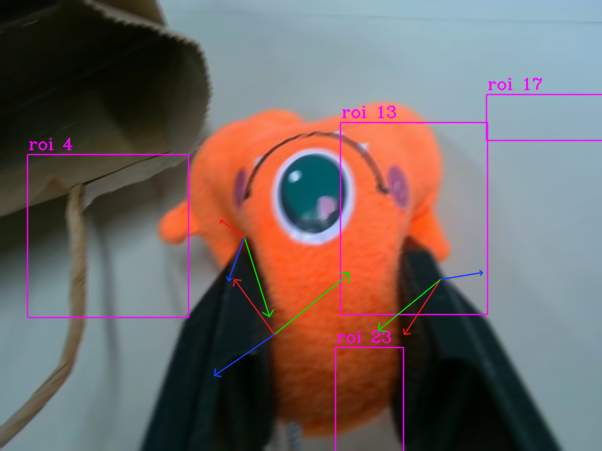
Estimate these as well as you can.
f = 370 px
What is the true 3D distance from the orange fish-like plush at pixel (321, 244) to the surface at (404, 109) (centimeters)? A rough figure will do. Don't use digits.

eight centimetres

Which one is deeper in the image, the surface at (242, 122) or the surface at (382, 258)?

the surface at (242, 122)

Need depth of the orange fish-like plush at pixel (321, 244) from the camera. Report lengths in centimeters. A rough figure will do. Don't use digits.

seven centimetres

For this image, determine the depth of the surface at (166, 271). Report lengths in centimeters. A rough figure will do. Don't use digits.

fifteen centimetres

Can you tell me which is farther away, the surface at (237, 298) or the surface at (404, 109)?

the surface at (404, 109)

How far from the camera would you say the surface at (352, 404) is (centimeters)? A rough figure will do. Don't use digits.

seven centimetres

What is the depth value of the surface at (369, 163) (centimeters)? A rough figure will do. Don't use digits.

eight centimetres

